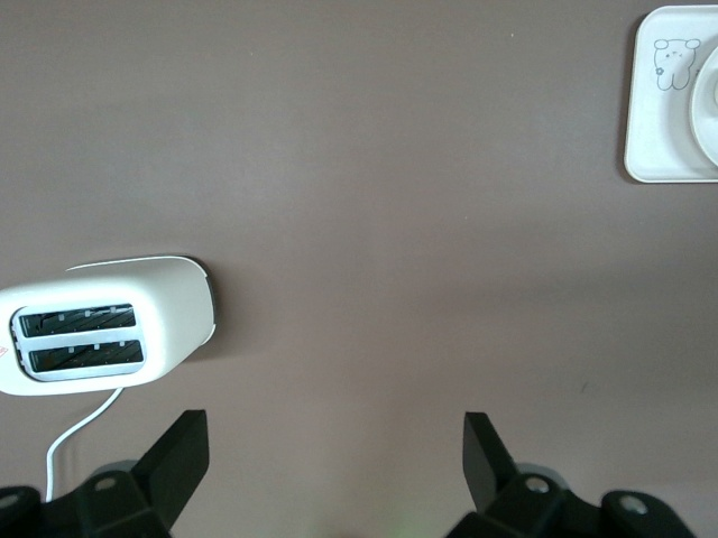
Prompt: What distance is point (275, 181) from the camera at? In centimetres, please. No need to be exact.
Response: 60

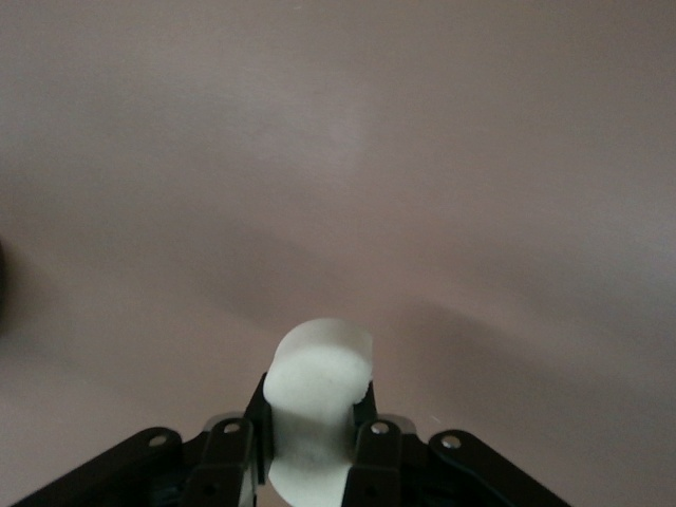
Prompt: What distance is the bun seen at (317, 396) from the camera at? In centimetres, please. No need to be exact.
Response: 13

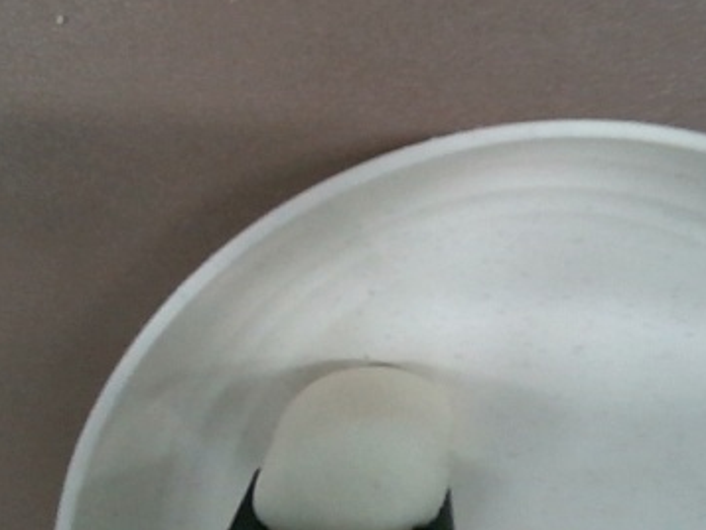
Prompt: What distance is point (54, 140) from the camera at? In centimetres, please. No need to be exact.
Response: 16

